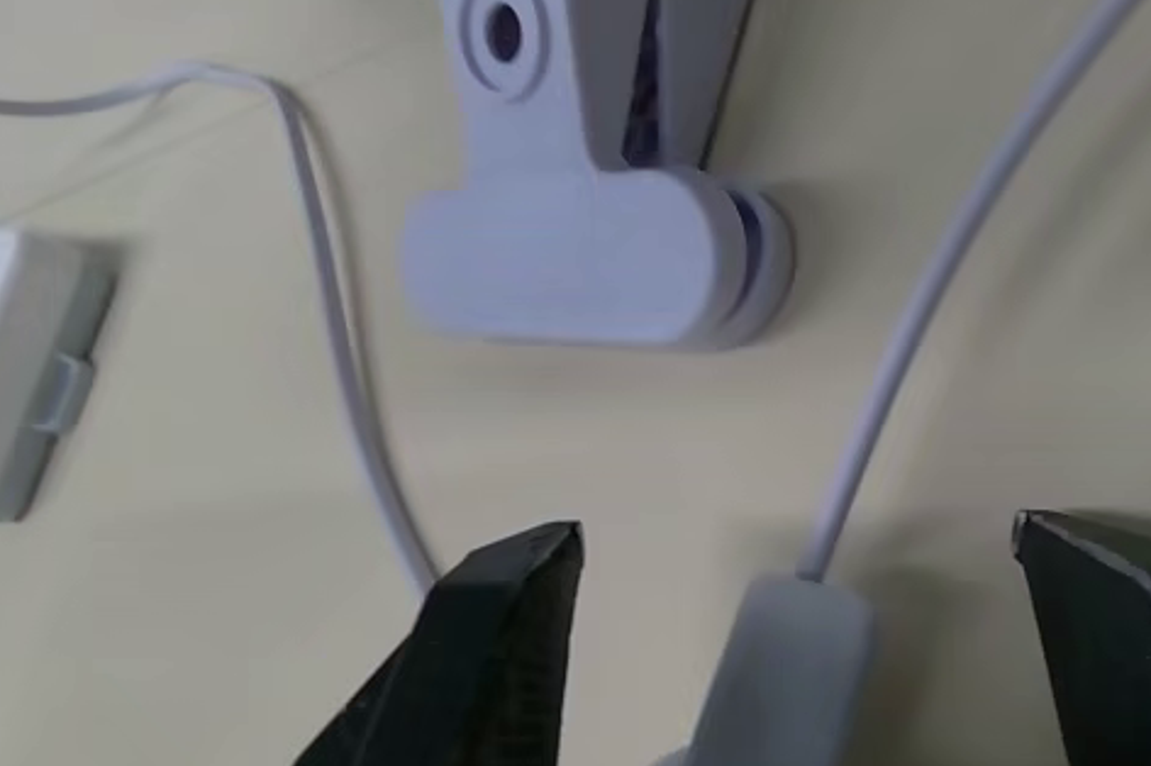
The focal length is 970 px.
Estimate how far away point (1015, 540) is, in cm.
10.6
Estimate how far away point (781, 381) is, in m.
0.14
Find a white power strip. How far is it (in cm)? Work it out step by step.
Pixel: (20, 298)
Edges: (24, 235), (24, 513)
Apparent size = 513 - 235 = 278 px
Physical size: about 8.1 cm
Distance from the camera = focal length * physical size / apparent size = 970 * 8.1 / 278 = 28.3 cm
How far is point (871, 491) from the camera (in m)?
0.12
